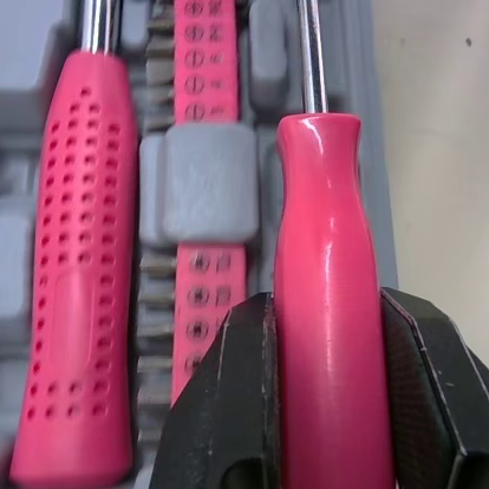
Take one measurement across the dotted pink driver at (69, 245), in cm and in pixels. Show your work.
Physical size: about 2.1 cm
Edge pixels: (35, 242), (134, 251)
Apparent size = sqrt((134 - 35)^2 + (251 - 242)^2) = 99 px
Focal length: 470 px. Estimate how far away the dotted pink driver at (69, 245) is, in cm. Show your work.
Depth = focal length * physical size / apparent size = 470 * 2.1 / 99 = 10.0 cm
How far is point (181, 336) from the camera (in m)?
0.098
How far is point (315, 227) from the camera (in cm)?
9.0
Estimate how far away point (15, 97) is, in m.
0.109
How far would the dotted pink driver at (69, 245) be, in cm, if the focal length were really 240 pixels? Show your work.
Depth = focal length * physical size / apparent size = 240 * 2.1 / 99 = 5.1 cm
